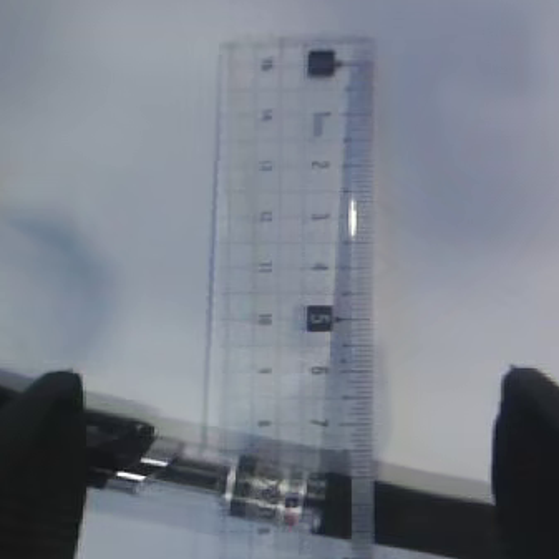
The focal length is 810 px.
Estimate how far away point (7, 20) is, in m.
0.16
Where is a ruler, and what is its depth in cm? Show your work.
Location: (289, 377)
Edge pixels: (211, 338), (372, 337)
Apparent size = sqrt((372 - 211)**2 + (338 - 337)**2) = 161 px
Physical size ~ 3.2 cm
Depth = focal length * physical size / apparent size = 810 * 3.2 / 161 = 16.1 cm
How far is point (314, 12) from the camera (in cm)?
15.7
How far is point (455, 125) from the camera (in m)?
0.16
